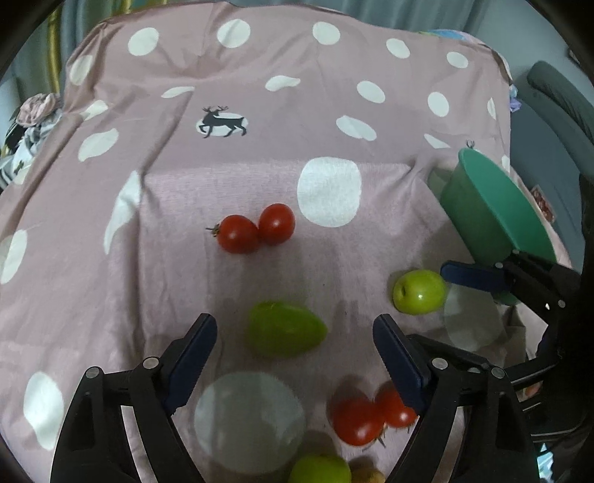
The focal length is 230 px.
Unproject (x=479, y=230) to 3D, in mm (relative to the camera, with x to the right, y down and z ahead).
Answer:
(165, -21, 155)

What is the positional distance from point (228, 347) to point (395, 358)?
0.319 ft

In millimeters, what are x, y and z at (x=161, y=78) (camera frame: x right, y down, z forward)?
(-265, -348, 294)

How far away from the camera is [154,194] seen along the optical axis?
0.498ft

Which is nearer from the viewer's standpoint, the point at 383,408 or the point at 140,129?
the point at 383,408

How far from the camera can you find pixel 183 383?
0.068m

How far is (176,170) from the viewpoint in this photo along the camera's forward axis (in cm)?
16.0

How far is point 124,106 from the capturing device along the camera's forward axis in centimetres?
24.8

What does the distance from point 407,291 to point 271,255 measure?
4.11 inches

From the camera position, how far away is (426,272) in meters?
0.152

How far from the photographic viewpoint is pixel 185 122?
24.1cm

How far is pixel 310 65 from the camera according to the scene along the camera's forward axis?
357mm

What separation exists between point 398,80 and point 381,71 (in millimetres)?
47

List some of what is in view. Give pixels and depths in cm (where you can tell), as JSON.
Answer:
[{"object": "green apple", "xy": [420, 291], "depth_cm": 14.5}, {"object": "green mango", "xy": [285, 330], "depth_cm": 11.6}, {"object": "pink spotted cloth", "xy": [185, 155], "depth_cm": 19.4}, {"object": "green fruit", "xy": [320, 470]}, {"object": "grey sofa", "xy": [556, 93]}]

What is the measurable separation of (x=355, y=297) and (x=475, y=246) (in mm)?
128

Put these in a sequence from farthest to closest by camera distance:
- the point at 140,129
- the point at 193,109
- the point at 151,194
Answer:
the point at 193,109
the point at 140,129
the point at 151,194

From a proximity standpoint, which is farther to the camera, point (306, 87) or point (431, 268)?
point (306, 87)

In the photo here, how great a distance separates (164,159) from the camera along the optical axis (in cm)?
18.0
